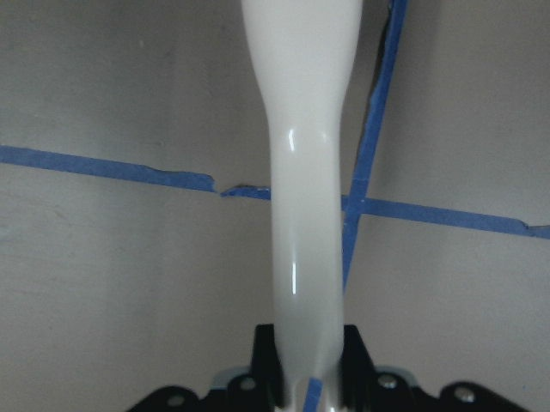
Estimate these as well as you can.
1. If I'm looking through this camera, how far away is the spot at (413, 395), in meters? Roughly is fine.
0.11 meters
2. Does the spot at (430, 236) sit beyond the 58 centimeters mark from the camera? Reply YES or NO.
NO
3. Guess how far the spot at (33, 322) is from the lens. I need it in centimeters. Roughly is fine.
25 centimeters
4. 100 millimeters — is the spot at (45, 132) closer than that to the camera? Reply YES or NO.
NO
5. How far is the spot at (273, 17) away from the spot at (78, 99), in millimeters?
138 millimeters
